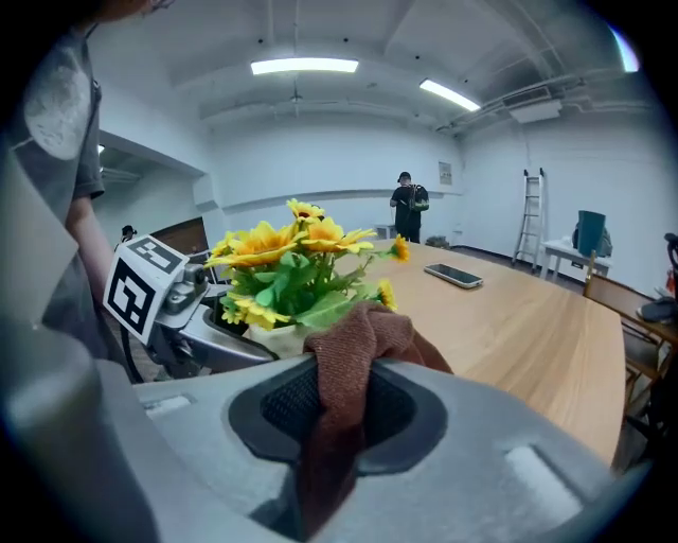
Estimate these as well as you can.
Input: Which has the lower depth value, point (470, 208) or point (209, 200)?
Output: Point (209, 200).
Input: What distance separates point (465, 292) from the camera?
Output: 0.32 m.
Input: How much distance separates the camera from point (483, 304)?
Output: 0.26 m.
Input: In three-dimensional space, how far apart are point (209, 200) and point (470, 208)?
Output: 5.79 m.
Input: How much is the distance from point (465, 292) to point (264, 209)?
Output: 3.19 m.
